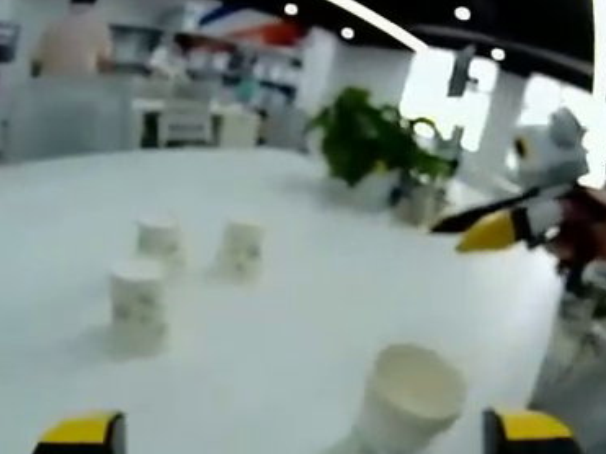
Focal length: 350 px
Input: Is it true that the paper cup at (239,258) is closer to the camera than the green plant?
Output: yes
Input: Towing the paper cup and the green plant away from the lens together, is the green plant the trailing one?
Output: no
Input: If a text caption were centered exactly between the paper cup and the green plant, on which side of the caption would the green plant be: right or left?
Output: right
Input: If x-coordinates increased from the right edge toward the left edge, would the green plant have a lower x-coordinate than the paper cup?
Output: yes
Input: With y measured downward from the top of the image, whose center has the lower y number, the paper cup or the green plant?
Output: the green plant
